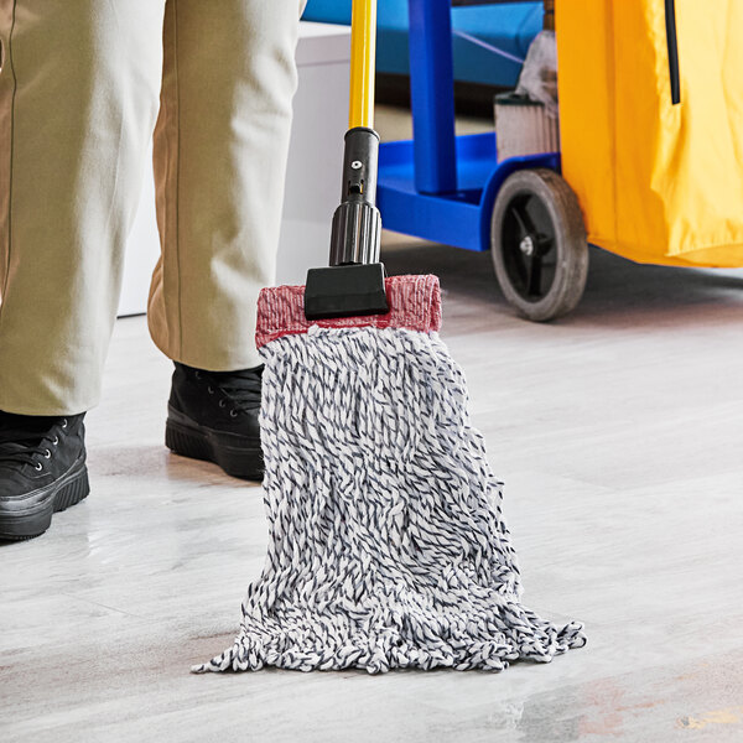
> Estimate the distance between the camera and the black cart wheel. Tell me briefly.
Estimated at 3.22 meters.
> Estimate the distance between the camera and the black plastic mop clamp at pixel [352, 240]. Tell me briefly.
Estimated at 1.94 meters.
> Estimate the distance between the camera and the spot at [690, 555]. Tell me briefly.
Estimated at 2.07 meters.
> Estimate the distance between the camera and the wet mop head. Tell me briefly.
Estimated at 1.85 meters.
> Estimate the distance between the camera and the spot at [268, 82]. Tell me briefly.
Estimated at 2.36 meters.
